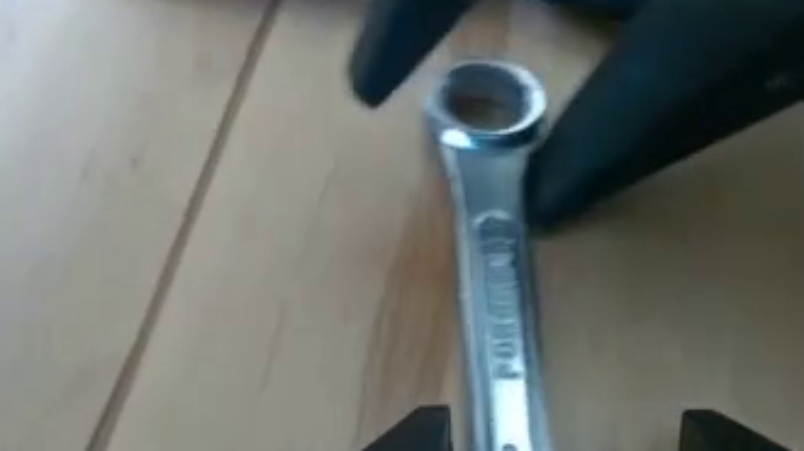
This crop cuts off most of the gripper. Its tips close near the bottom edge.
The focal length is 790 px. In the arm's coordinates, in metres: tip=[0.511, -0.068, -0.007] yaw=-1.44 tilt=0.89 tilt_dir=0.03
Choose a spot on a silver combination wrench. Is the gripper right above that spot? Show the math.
Silver combination wrench: pixel (507, 405)
Going straight down, the gripper lands at: (569, 440)
Offset right in the image ≈ -0.010 m
Offset up in the image ≈ 0.000 m
Image right, in the arm's axes = (cos(yaw), sin(yaw)) = (cos(-1.44), sin(-1.44)) = (0.130, -0.991)
Image up, in the arm's axes = (-sin(yaw), cos(yaw)) = (0.991, 0.130)
Move = offset right × image right + offset up × image up = -0.010 × (0.130, -0.991) + 0.000 × (0.991, 0.130) = (-0.001, 0.010) m
Goal = tip + move = (0.511, -0.068) + (-0.001, 0.010) = (0.510, -0.058) m
Distance to move = √((-0.001)² + 0.010²) = 0.010 m
Lined up (within 0.02 m)? 0.010 < 0.02, so yes
